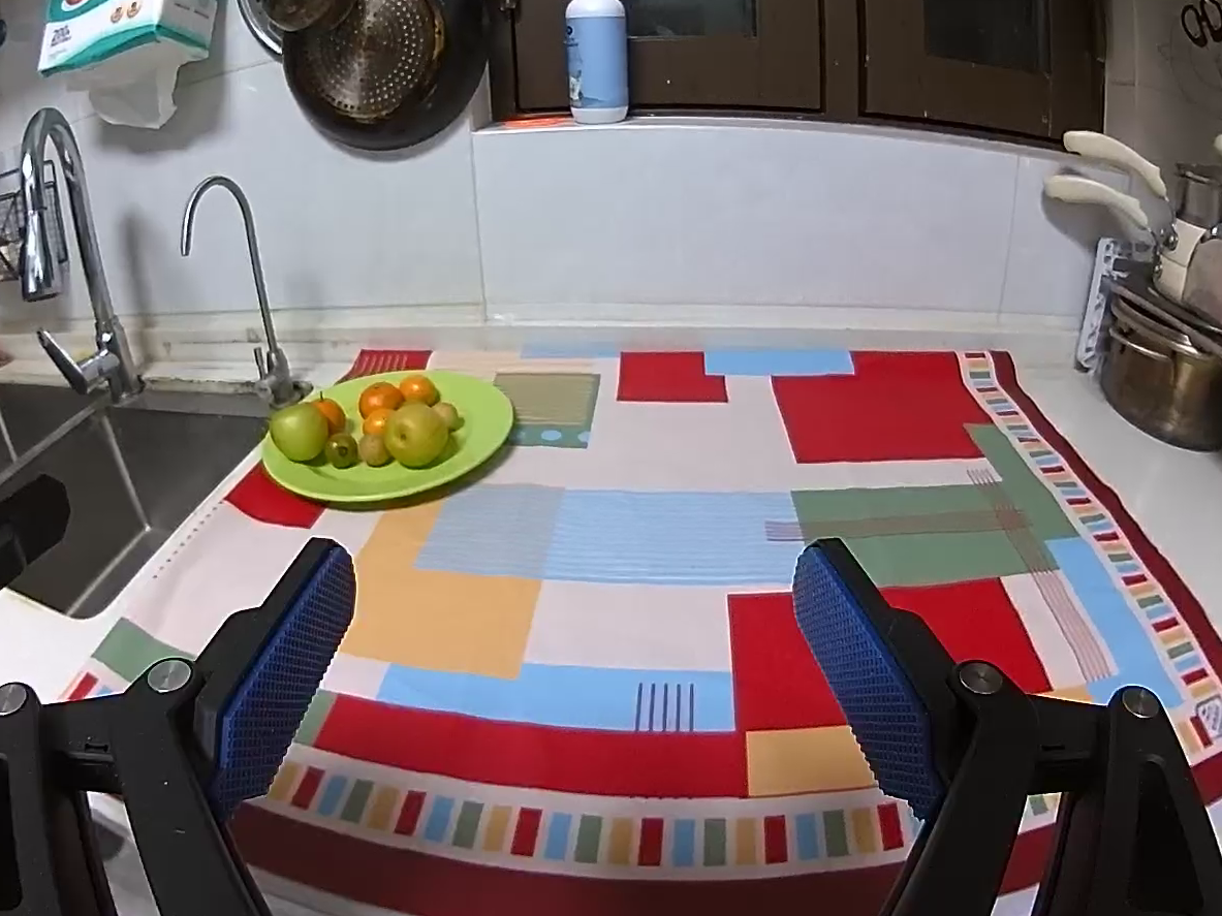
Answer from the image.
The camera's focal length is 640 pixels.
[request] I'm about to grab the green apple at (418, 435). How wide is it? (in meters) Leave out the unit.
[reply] 0.048
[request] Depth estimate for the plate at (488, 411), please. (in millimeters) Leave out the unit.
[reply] 554
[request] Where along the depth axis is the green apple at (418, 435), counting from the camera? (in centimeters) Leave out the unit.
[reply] 47.6
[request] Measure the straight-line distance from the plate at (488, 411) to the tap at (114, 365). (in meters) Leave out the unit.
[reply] 0.524
